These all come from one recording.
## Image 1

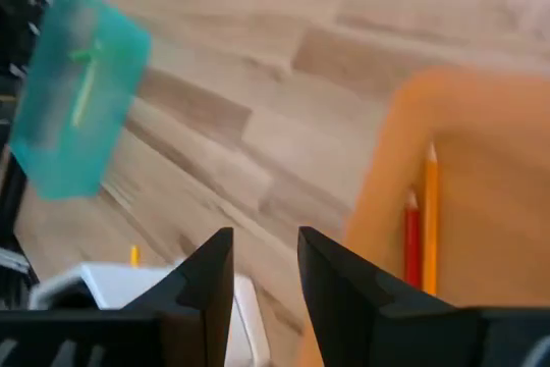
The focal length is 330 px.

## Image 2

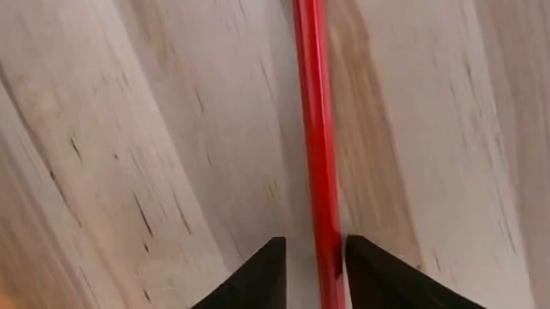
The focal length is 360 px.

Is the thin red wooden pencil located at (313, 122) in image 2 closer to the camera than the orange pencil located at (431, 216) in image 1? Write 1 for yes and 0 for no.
1
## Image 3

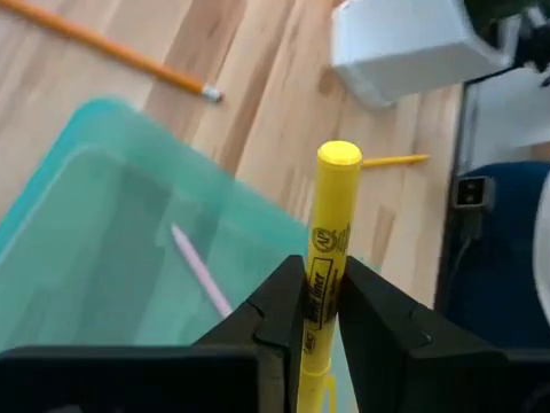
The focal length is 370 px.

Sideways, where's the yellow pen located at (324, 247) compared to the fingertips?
0.2 cm to the left.
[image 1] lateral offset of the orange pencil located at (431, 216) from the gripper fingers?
10.7 cm to the right.
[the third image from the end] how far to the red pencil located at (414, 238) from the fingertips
Approx. 14.0 cm.
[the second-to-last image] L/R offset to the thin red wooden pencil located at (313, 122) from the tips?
0.3 cm to the left.
